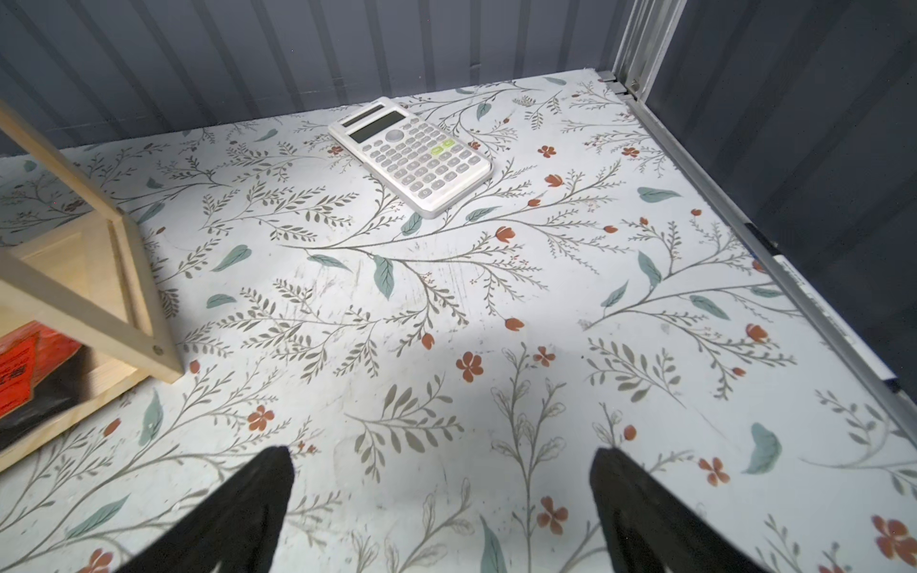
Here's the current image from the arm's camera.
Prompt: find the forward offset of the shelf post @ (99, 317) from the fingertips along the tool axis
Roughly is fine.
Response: 3 in

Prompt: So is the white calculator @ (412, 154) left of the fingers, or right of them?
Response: left

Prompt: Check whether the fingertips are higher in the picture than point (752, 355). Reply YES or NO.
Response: NO

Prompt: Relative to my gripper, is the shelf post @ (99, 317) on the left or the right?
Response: left

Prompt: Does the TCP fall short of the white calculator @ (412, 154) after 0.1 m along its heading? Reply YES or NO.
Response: YES

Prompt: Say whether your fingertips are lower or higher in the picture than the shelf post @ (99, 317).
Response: lower

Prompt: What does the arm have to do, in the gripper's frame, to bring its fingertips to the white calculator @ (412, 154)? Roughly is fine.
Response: left by 1 in / up by 2 in / forward by 10 in

